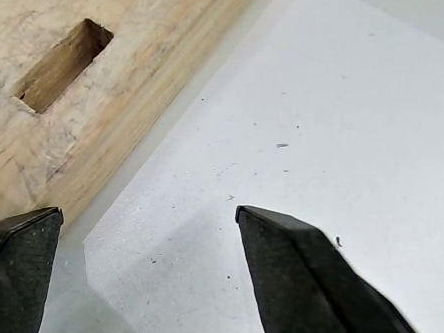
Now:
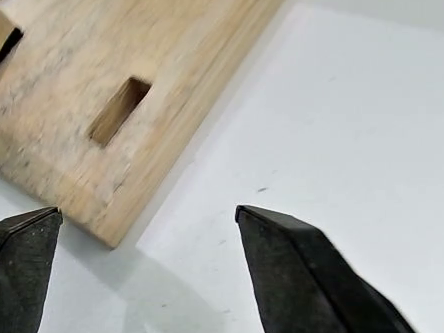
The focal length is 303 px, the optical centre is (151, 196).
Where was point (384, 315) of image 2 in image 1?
on the gripper
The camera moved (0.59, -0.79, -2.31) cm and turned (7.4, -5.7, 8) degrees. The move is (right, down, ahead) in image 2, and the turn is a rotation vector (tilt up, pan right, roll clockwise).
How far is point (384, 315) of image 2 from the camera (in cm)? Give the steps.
In image 1: it moves with the camera, so can't triangulate
Estimated depth ≈ 5.4 cm
